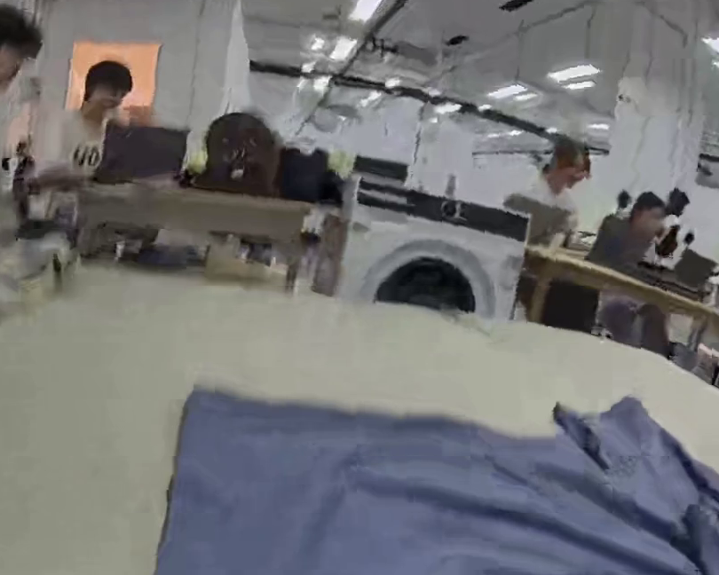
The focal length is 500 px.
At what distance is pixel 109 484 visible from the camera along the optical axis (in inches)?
11.81

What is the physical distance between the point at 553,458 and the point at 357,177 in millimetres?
1161

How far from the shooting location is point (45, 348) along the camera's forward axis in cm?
50.1

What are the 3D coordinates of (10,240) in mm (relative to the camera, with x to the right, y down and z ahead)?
(-637, -118, 793)

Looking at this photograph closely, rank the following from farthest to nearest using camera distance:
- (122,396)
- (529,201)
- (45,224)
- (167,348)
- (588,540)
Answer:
(529,201)
(45,224)
(167,348)
(122,396)
(588,540)

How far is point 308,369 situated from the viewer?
1.998 feet

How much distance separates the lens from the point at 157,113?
18.609 feet

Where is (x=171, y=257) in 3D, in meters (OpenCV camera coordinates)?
(-0.741, -0.137, 1.940)

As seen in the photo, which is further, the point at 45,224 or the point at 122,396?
the point at 45,224

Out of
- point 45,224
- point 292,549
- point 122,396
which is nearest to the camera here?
point 292,549

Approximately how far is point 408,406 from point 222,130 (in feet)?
3.831

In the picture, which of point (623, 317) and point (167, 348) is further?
point (623, 317)

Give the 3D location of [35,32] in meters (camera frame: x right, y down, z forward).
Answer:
(-0.935, -0.873, 1.267)

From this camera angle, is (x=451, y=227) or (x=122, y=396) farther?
(x=451, y=227)

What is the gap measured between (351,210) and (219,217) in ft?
1.299

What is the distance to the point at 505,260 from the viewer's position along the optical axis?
5.318 feet

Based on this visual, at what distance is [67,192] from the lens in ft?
4.369

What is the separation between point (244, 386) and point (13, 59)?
142.3 cm

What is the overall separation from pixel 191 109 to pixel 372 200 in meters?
5.094

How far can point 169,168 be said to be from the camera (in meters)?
1.646

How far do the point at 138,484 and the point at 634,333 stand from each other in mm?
2708

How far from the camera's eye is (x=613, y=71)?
6606 mm

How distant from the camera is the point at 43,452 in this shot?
31.4 centimetres
